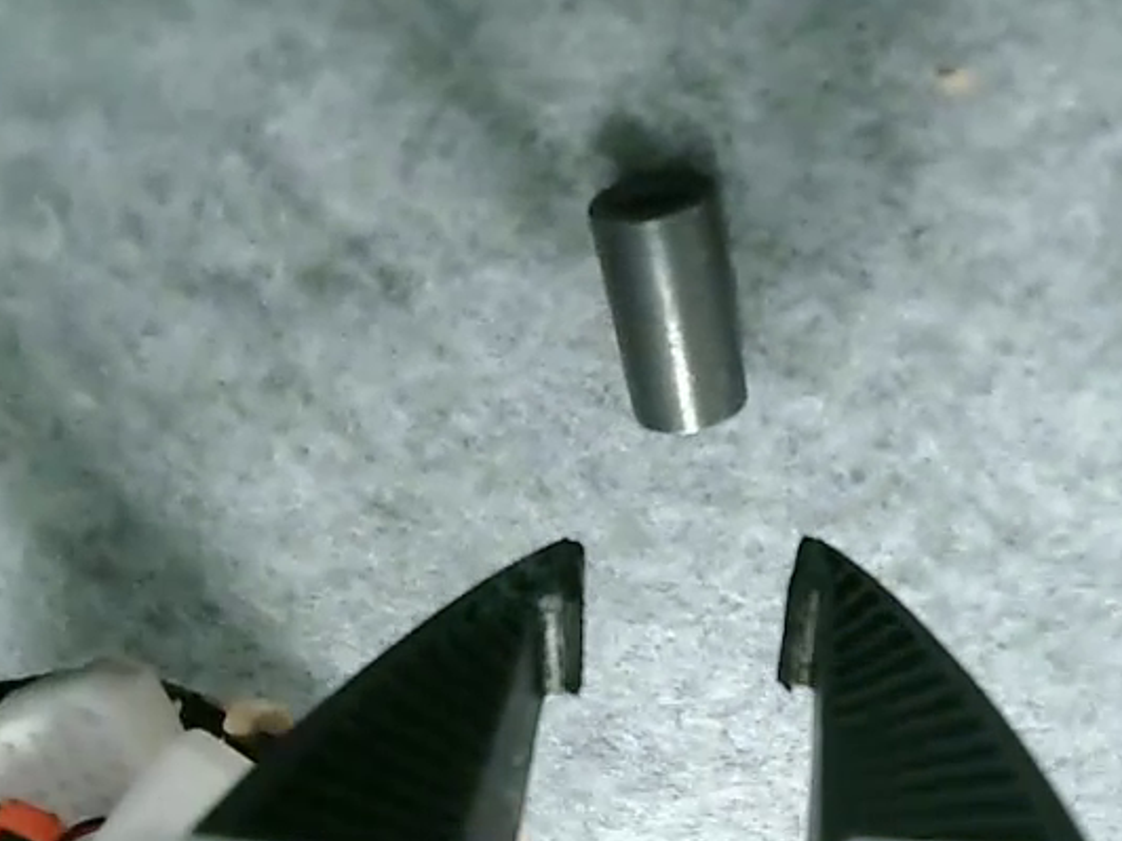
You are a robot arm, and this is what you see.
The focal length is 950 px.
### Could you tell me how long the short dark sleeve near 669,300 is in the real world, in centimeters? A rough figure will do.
About 4 cm

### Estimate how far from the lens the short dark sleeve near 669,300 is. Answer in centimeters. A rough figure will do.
About 13 cm

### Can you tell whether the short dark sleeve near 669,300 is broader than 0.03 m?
No

